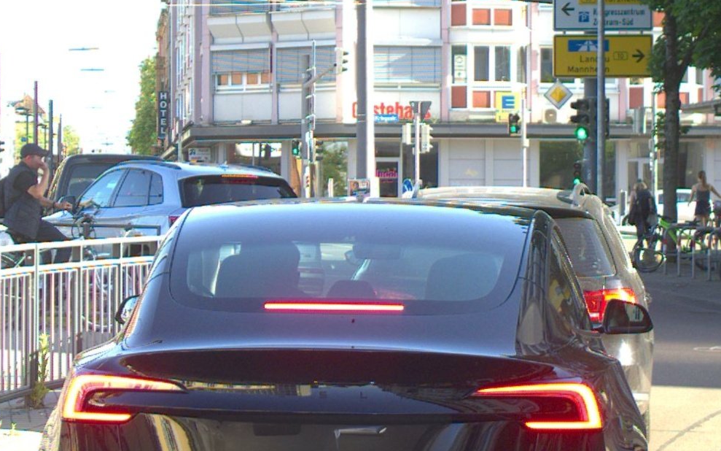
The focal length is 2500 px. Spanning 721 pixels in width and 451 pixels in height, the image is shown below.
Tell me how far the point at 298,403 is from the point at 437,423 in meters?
0.39

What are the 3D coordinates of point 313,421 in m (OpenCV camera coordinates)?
(-0.13, 0.54, 6.88)

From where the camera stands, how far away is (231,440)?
6.91 meters

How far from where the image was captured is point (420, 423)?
6.86 m

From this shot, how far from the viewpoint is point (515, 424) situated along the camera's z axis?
690 centimetres

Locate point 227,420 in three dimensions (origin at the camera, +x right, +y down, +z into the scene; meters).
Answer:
(-0.37, 0.54, 6.97)

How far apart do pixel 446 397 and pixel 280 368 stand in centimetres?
46

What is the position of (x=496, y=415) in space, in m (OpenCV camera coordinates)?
(0.37, 0.51, 6.81)

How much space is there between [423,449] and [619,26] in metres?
42.9

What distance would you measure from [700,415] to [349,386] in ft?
30.9

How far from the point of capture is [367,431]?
6.86 m

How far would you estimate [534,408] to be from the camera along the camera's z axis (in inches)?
275

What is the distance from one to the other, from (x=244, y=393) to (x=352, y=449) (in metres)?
0.33

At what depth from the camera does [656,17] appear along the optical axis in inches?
1935

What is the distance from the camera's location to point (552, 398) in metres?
6.91

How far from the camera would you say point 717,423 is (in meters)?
15.6

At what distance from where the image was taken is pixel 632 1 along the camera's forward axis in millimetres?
49190

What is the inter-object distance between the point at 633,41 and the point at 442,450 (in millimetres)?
42874
